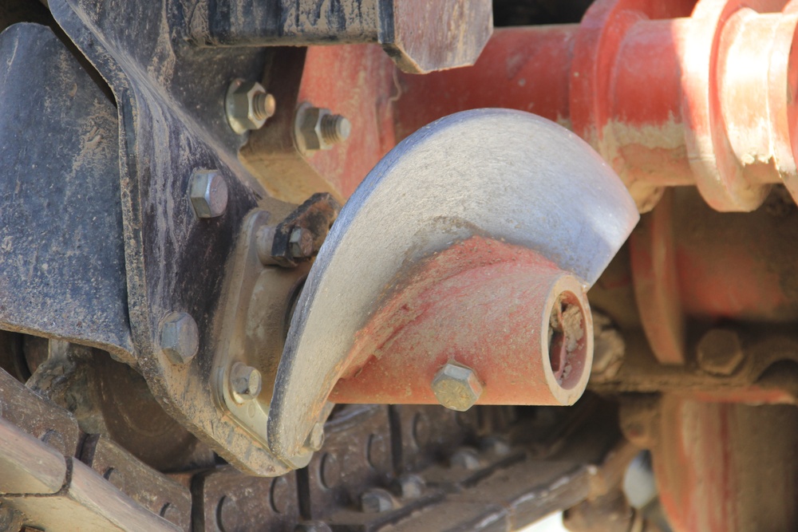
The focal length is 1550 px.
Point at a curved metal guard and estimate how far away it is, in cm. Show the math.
Pixel: (414, 243)
Edge pixels: (270, 409), (599, 160)
Size in pixels = √((599 − 270)² + (409 − 160)²) = 413 px
Physical size ≈ 23.2 cm
Distance from the camera = focal length × physical size / size in pixels = 1550 × 23.2 / 413 = 87.1 cm
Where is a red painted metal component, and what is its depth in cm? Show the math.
Pixel: (476, 329)
Edge pixels: (351, 351), (588, 313)
Size in pixels = √((588 − 351)² + (351 − 313)²) = 240 px
Physical size ≈ 13.4 cm
Distance from the camera = focal length × physical size / size in pixels = 1550 × 13.4 / 240 = 86.5 cm
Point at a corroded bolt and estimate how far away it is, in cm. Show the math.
Pixel: (248, 105)
Edge pixels: (247, 81), (248, 130)
Size in pixels = √((248 − 247)² + (130 − 81)²) = 49 px
Physical size ≈ 2.9 cm
Distance from the camera = focal length × physical size / size in pixels = 1550 × 2.9 / 49 = 91.7 cm
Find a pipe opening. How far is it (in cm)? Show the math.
Pixel: (567, 340)
Edge pixels: (566, 292), (567, 389)
Size in pixels = √((567 − 566)² + (389 − 292)²) = 97 px
Physical size ≈ 5.4 cm
Distance from the camera = focal length × physical size / size in pixels = 1550 × 5.4 / 97 = 86.3 cm
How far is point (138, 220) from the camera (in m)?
0.810
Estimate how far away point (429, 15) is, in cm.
87.7
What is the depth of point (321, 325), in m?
0.815
